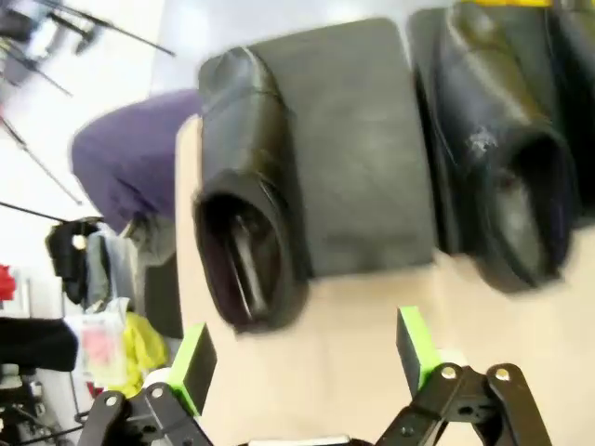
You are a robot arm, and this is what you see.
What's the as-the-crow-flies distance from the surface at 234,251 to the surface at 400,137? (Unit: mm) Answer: Around 176mm, point to point.
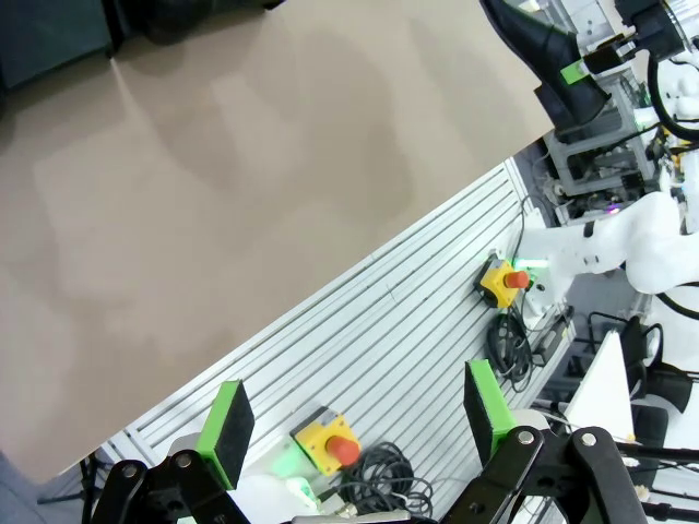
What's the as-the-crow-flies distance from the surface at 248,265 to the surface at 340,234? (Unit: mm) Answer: Around 126mm, point to point.
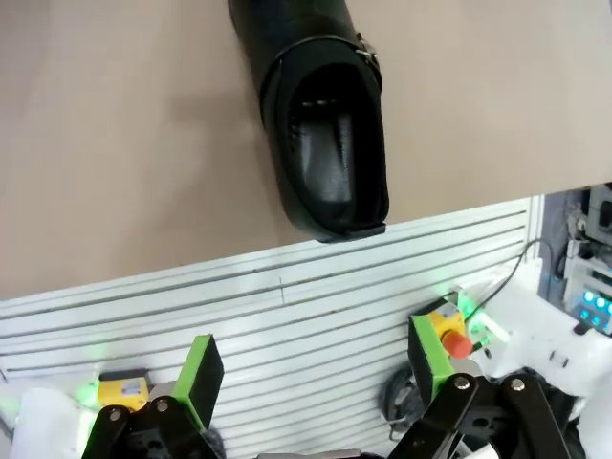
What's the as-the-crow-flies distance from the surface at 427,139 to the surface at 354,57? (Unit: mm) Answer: Around 159mm, point to point.
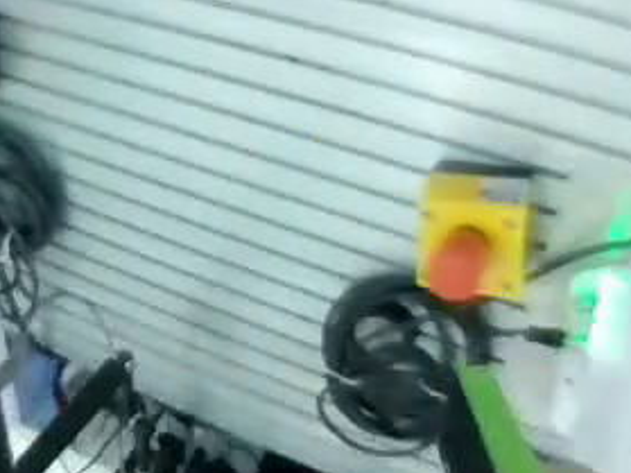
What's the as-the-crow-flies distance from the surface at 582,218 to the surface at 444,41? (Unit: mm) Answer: Around 159mm, point to point.
